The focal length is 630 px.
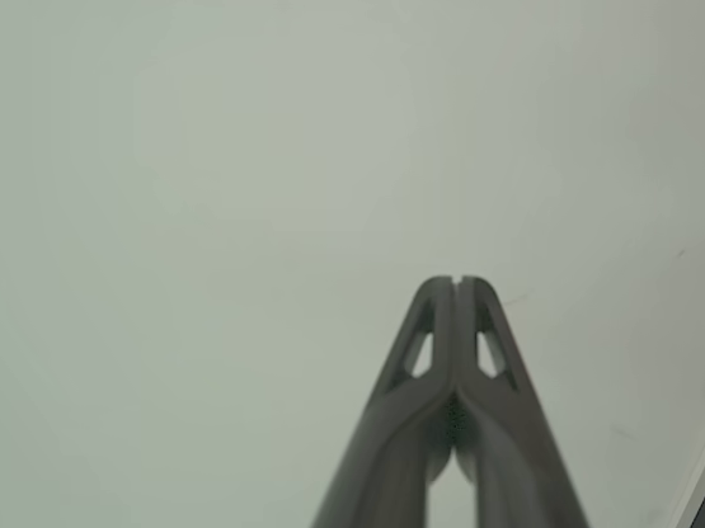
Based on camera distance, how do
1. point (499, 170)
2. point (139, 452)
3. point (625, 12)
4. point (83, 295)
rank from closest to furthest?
point (625, 12) < point (499, 170) < point (83, 295) < point (139, 452)

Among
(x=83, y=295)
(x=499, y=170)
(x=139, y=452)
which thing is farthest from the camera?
(x=139, y=452)

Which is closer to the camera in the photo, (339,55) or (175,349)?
(339,55)

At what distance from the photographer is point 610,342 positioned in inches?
27.40

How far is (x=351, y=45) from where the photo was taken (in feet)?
1.786

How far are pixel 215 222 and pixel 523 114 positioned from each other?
323mm

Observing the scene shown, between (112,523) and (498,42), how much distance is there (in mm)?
825

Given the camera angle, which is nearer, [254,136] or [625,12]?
[625,12]

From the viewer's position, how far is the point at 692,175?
575mm

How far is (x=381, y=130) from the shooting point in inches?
22.95

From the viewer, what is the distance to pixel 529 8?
511mm

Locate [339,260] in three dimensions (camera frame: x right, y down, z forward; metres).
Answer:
(-0.013, -0.004, 0.666)

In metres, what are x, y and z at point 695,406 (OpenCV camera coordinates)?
(0.441, 0.187, 0.741)

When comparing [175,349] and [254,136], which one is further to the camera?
[175,349]

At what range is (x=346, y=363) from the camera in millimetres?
742

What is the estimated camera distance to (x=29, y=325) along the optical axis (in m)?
0.744

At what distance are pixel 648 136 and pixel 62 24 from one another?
0.530 meters

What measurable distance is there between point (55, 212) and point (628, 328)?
2.035ft

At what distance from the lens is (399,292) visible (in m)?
0.680

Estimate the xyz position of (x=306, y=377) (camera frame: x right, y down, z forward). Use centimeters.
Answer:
(-5.3, 13.4, 75.8)

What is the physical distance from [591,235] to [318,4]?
34.8 cm

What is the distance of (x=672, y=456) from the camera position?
0.792m

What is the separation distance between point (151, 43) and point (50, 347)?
1.251 feet
